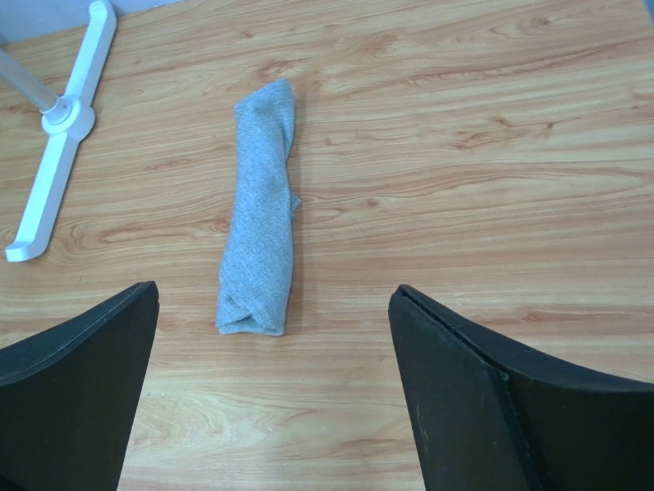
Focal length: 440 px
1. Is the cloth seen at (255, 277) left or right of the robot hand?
left
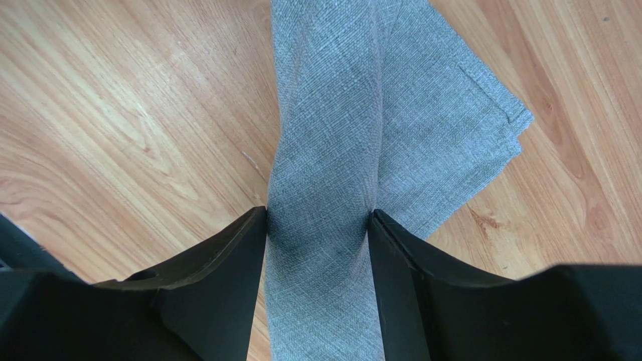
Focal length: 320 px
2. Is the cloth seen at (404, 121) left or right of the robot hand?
right
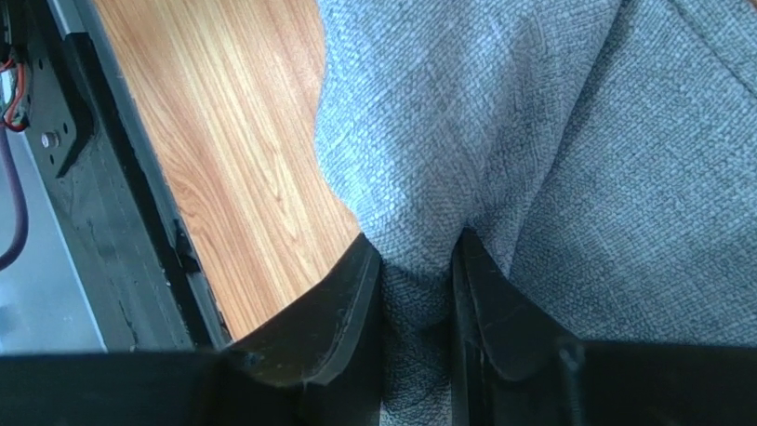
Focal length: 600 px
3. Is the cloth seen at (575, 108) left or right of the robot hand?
right
